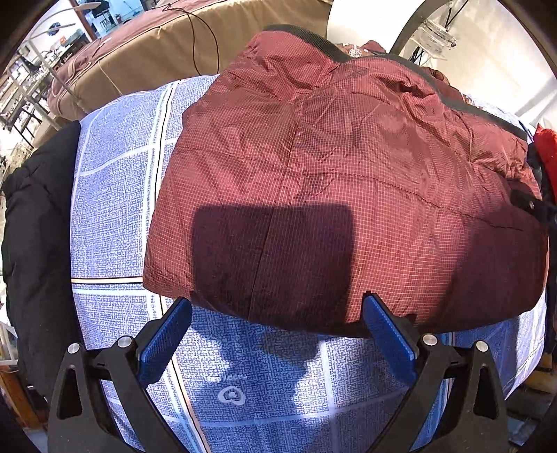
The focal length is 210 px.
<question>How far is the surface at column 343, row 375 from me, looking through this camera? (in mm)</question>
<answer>I'd estimate 164 millimetres.</answer>
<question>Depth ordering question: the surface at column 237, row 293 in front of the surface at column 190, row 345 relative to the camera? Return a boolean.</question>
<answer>True</answer>
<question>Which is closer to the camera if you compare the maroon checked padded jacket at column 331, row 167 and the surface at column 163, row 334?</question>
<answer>the surface at column 163, row 334</answer>
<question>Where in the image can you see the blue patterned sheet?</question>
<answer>column 115, row 216</answer>
